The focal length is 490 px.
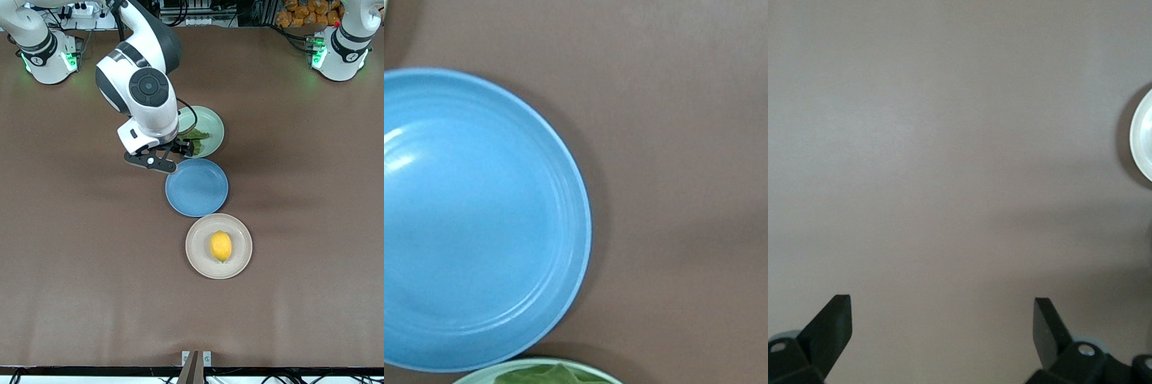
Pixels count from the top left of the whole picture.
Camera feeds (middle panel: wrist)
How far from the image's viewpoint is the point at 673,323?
0.349m

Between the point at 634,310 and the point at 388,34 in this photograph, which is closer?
the point at 388,34

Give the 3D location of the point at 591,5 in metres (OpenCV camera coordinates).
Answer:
(0.010, -0.116, 0.311)

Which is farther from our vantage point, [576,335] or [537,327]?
[576,335]

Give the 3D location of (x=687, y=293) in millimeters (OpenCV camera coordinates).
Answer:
(81, 74, 345)

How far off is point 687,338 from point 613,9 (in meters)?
0.235

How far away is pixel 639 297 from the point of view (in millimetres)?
345

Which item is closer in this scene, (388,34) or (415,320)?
(388,34)

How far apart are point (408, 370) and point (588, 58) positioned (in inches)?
10.20

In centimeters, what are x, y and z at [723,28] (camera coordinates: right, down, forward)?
(9.5, -10.5, 31.3)

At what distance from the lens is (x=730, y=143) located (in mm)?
326

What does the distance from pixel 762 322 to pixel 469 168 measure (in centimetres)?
23.8

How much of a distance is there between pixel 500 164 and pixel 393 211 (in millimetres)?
80

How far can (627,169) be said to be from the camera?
33.0cm

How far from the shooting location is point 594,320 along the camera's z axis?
1.145 feet

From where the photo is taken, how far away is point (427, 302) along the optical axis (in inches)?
13.42

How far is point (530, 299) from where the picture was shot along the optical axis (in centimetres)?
33.4

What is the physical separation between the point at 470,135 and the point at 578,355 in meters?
0.176

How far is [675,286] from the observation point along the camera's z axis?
34.4 cm

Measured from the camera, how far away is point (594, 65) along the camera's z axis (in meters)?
0.318

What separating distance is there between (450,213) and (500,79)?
0.095 meters
